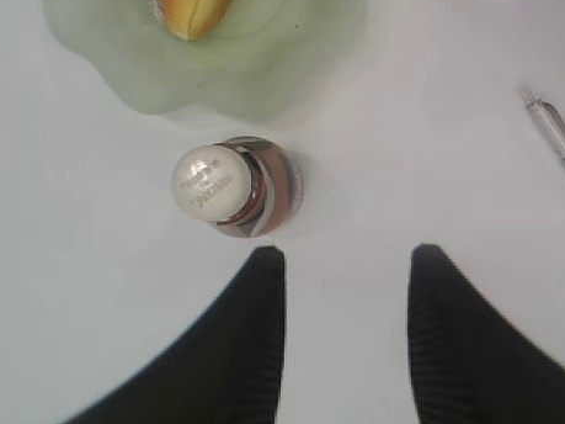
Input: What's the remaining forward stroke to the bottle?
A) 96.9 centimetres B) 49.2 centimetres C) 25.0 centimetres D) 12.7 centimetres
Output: D
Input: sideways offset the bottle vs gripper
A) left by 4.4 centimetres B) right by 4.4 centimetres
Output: A
